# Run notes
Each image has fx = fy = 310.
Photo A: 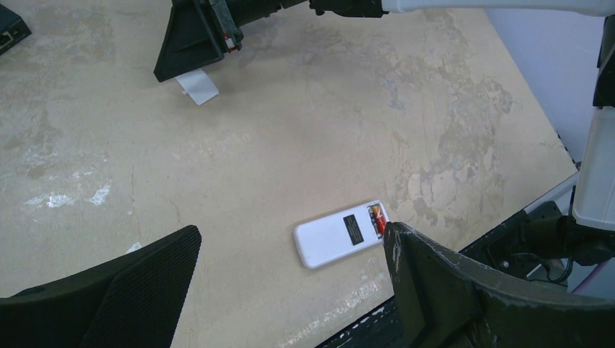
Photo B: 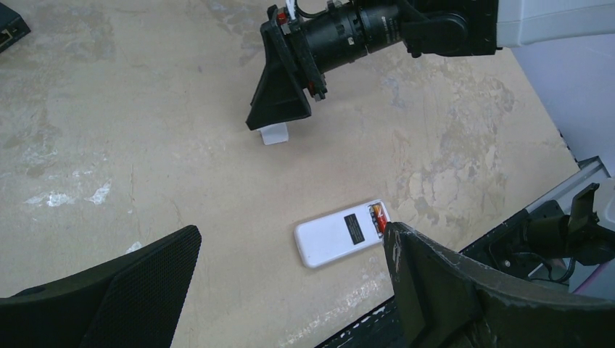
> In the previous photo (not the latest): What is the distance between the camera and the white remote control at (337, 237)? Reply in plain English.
The camera is 15.1 in from the white remote control at (337, 237).
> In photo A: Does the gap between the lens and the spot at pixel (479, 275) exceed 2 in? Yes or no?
Yes.
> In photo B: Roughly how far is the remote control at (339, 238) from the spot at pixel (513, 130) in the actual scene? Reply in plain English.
16.9 in
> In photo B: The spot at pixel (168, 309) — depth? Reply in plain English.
Approximately 4.5 in.
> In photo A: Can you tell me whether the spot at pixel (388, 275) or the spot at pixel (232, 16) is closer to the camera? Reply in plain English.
The spot at pixel (232, 16).
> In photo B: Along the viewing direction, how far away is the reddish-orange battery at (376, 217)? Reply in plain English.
16.3 in or so.
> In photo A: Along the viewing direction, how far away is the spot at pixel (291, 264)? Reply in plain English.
Close to 14.7 in.
